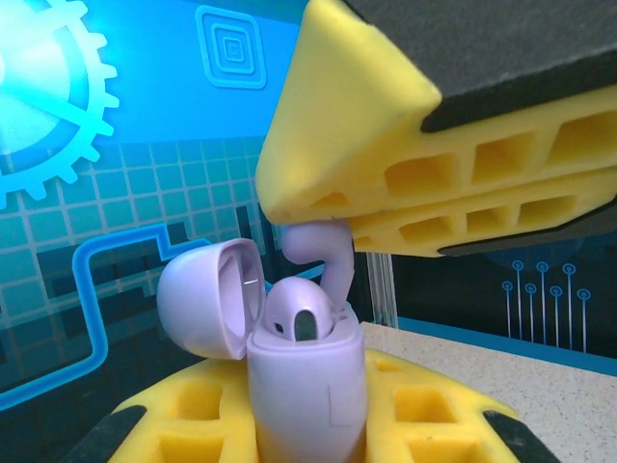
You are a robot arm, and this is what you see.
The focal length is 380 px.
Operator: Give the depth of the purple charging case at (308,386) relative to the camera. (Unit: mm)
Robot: around 56 mm
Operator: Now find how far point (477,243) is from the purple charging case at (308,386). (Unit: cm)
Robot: around 5.0 cm
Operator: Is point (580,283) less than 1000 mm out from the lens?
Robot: yes
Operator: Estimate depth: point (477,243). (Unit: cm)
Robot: around 8.3 cm
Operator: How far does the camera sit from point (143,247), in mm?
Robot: around 481 mm
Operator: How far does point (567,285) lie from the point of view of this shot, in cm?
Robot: around 58.8 cm
